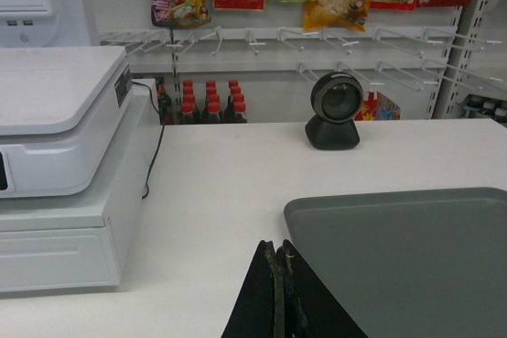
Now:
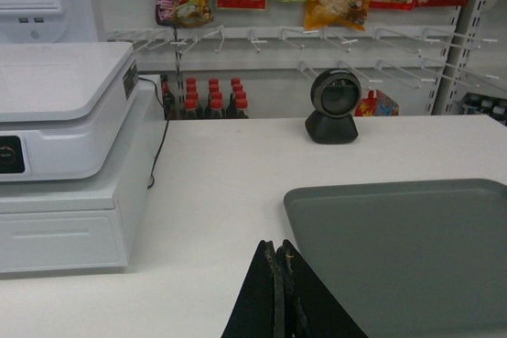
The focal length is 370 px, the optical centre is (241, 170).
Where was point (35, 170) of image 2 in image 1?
[18, 187]
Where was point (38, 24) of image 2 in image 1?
[27, 27]
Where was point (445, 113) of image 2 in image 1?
[446, 115]
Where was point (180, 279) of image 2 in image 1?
[175, 299]
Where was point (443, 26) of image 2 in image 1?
[444, 26]
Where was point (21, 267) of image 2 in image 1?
[6, 287]
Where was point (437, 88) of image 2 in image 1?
[438, 89]
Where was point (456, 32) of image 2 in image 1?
[457, 33]
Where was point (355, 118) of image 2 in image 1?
[356, 123]
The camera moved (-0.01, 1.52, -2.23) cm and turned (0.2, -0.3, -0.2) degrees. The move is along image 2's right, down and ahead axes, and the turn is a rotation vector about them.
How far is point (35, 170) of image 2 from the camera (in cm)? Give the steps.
Match in image 1: (18, 187)
Lens distortion: small
With the camera's turn undone = (18, 187) rotated by (-0.2, 0.3, 0.2) degrees = (21, 187)
Disparity in y = 187 - 170 = 17 px
Pixels from centre = 187 - 170 = 17 px
Depth = (focal length × move down - pixels from centre × move ahead) / disparity = (370 × 1.52 - 17 × (-2.23)) / 17 = (562.4 - (-37.91)) / 17 = 600.31 / 17 = 35.3 cm
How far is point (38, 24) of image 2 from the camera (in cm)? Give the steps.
Match in image 1: (27, 27)
Lens distortion: small
With the camera's turn undone = (27, 27) rotated by (-0.2, 0.3, 0.2) degrees = (30, 28)
Disparity in x = 30 - 38 = -8 px, too small to triangulate
Depth ≈ 60.6 cm
